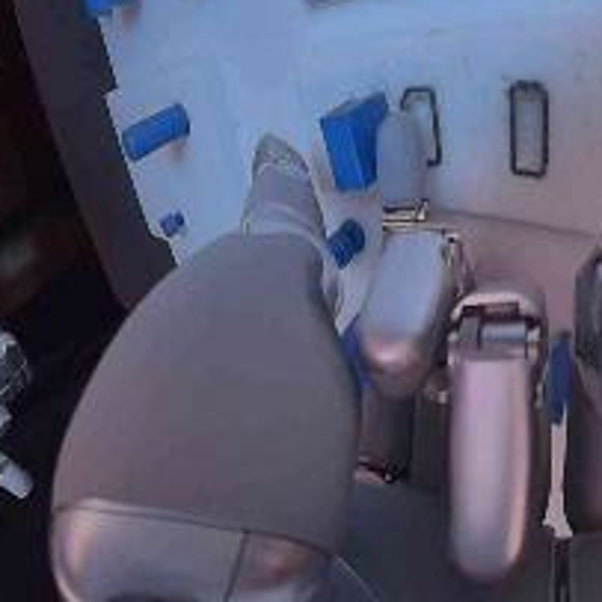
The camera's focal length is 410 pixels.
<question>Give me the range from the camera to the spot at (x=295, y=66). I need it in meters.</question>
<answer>Its depth is about 0.162 m.</answer>
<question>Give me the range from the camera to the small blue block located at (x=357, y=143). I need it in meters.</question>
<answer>Its depth is about 0.121 m.</answer>
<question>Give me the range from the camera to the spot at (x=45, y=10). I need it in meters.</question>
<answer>Its depth is about 0.378 m.</answer>
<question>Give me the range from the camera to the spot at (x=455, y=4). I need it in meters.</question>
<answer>Its depth is about 0.104 m.</answer>
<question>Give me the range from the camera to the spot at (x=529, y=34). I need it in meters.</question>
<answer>Its depth is about 0.088 m.</answer>
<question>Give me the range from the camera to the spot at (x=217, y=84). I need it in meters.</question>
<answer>Its depth is about 0.199 m.</answer>
